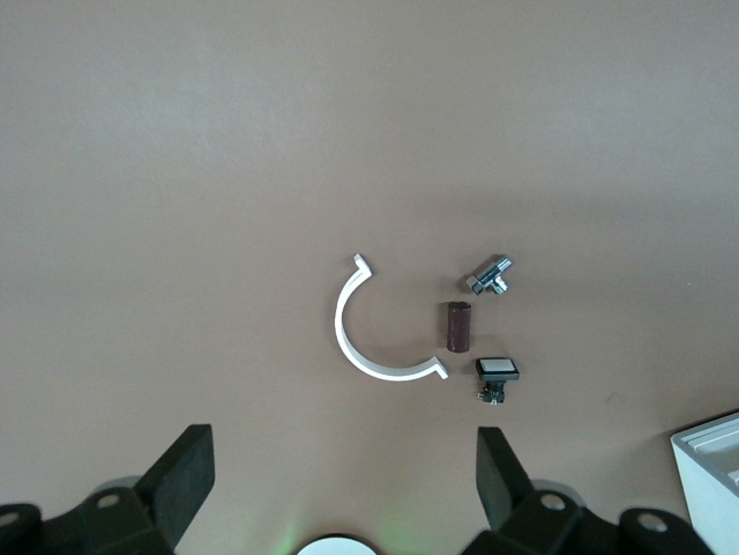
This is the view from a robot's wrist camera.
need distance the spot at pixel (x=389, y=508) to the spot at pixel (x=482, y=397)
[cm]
Close to 23.0 cm.
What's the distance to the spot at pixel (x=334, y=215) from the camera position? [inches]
The spot at pixel (x=334, y=215) sits about 21.8 in away.
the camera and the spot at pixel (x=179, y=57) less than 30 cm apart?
No
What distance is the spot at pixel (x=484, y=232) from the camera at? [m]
Close to 0.563 m.
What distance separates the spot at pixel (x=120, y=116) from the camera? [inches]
20.4 in.
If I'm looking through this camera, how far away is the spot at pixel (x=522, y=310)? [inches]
It's roughly 23.3 in from the lens.
